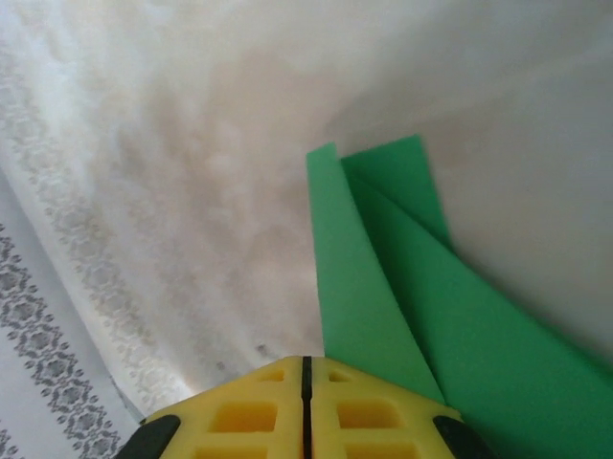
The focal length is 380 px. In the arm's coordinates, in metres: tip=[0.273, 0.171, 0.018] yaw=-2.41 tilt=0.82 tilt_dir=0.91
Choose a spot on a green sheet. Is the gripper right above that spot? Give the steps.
Green sheet: pixel (409, 316)
Where the gripper would land: (332, 356)
Error right in the picture ≈ 0.021 m
Error up in the picture ≈ 0.032 m
Picture right, in the arm's axes = (cos(yaw), sin(yaw)) = (cos(-2.41), sin(-2.41)) = (-0.744, -0.668)
Picture up, in the arm's axes = (-sin(yaw), cos(yaw)) = (0.668, -0.744)
Move = error right × picture right + error up × picture up = 0.021 × (-0.744, -0.668) + 0.032 × (0.668, -0.744) = (0.006, -0.038) m
New position = tip + move = (0.273, 0.171) + (0.006, -0.038) = (0.279, 0.133) m
Distance to move = √(0.006² + (-0.038)²) = 0.038 m
Lined up (within 0.02 m)? 0.038 ≥ 0.02, so no
